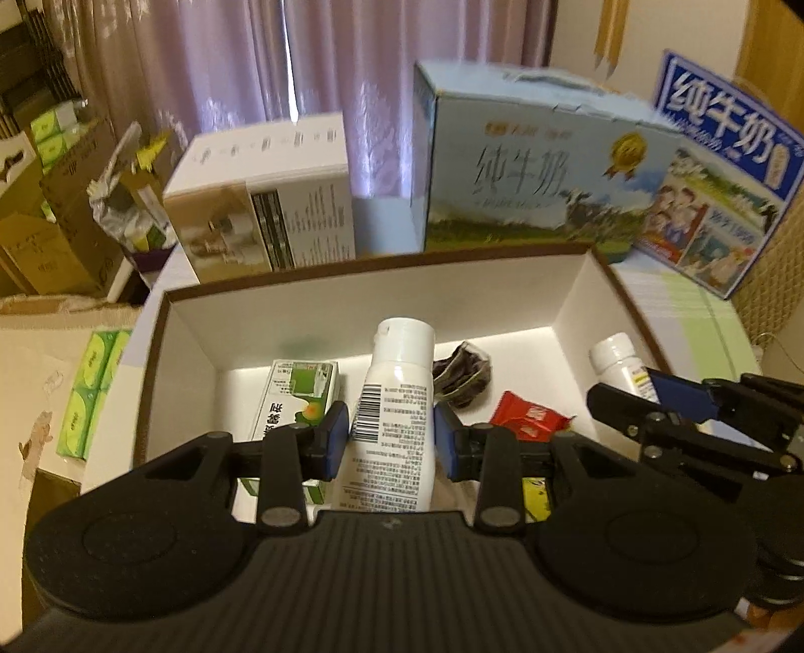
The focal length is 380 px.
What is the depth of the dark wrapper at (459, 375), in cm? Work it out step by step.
Actual size ≈ 4.0 cm
Opposite edges: (445, 358), (478, 397)
Size in the image = √((478 − 445)² + (397 − 358)²) = 51 px
Distance from the camera = focal length × actual size ÷ size in the image = 380 × 4.0 ÷ 51 = 29.8 cm
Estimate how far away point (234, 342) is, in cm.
29.7
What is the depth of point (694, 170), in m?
0.319
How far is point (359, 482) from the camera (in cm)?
12.8
